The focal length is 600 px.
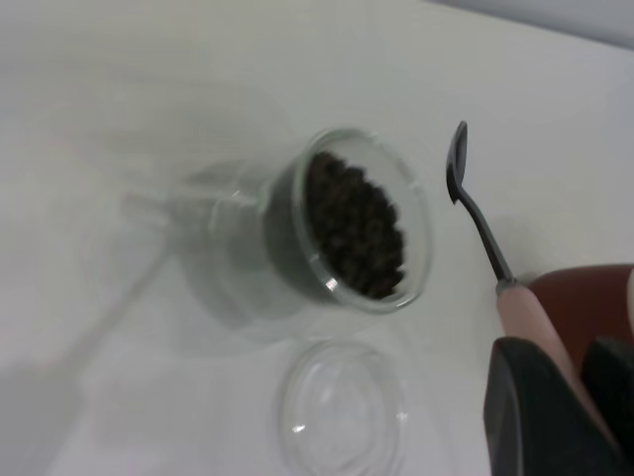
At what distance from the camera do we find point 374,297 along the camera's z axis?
27.8 centimetres

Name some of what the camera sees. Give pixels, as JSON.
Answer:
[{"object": "spoon", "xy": [485, 233]}]

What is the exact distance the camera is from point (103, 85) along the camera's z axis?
0.296m

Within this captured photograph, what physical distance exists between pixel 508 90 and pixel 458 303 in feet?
0.784

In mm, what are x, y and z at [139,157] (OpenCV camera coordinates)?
(-90, -43, 299)

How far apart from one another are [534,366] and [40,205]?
8.82 inches

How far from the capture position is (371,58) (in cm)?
44.3

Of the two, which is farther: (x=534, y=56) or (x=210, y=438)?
(x=534, y=56)

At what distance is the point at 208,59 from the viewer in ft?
1.124

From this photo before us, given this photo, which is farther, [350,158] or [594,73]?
[594,73]

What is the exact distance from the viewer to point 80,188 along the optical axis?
27.6cm

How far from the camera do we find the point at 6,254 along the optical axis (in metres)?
0.249

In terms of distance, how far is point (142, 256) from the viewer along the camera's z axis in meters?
0.287

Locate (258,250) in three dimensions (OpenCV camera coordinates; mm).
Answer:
(-36, 3, 332)

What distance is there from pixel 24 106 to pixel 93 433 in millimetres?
144

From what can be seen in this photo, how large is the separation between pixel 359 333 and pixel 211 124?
150 millimetres

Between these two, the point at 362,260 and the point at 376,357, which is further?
the point at 376,357

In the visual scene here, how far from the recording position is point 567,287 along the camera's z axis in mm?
453
